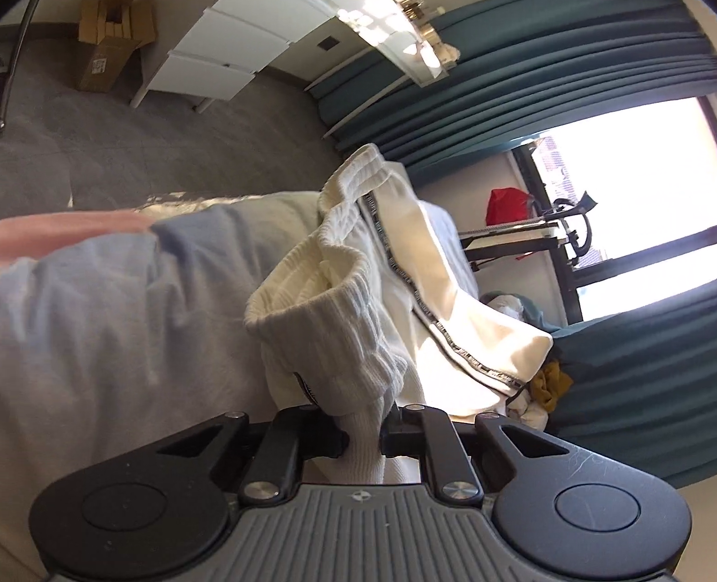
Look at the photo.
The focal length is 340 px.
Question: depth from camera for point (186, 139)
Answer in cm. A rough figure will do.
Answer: About 102 cm.

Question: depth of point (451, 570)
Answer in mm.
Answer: About 38 mm.

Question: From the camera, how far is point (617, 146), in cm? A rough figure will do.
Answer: About 131 cm.

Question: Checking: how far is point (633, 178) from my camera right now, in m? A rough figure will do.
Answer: About 1.32 m.

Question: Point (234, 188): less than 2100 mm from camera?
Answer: Yep.

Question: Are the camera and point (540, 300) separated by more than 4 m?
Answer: Nope.

